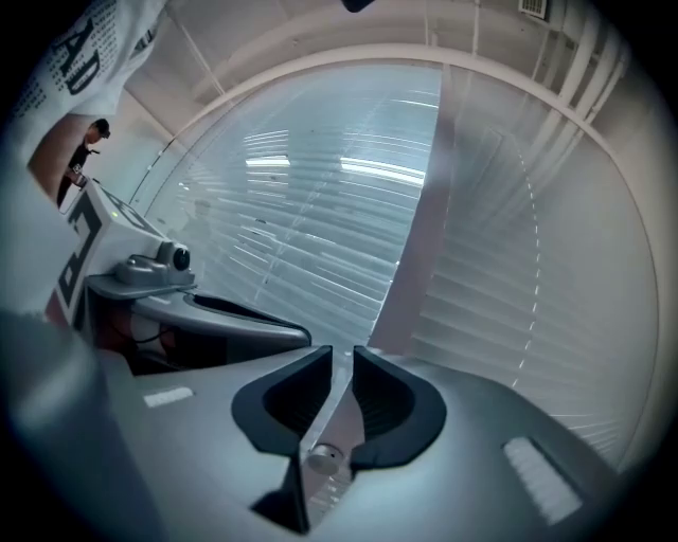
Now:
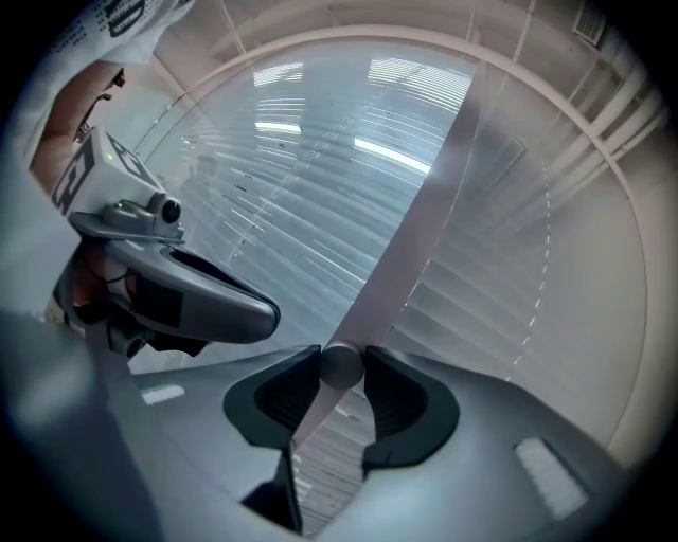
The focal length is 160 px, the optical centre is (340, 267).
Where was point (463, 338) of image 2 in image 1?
[477, 334]
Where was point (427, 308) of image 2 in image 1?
[441, 314]
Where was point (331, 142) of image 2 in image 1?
[320, 170]
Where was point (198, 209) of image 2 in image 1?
[209, 253]
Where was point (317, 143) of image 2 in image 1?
[308, 172]
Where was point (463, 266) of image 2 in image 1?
[466, 270]
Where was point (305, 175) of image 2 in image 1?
[307, 209]
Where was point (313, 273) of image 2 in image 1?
[334, 301]
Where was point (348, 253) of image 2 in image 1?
[362, 278]
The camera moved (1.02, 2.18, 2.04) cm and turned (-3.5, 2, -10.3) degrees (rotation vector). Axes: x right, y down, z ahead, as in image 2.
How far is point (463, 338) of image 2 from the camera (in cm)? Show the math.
Same point in image 1: (477, 334)
Lens distortion: too large to triangulate
Estimated depth ≈ 14.2 cm
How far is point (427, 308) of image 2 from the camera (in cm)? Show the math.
Same point in image 1: (441, 314)
Lens distortion: too large to triangulate
Estimated depth ≈ 15.3 cm
